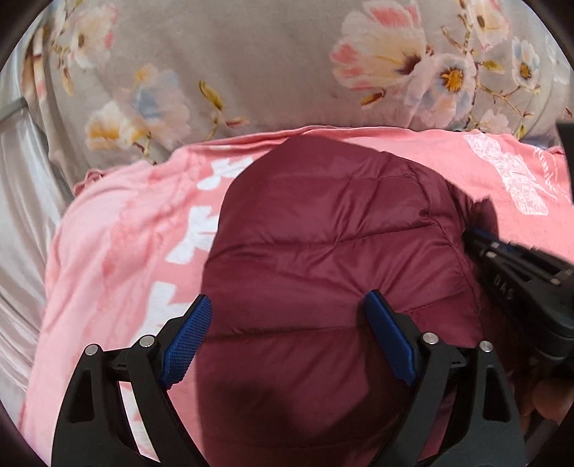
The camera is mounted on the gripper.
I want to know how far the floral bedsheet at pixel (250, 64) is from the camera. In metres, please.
0.278 m

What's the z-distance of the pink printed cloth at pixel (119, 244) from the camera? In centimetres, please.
27.2 cm

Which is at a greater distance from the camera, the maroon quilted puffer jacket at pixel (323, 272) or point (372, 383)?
The maroon quilted puffer jacket at pixel (323, 272)

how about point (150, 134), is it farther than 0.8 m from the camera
No

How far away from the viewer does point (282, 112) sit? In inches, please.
14.3 in

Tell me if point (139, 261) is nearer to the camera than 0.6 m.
Yes

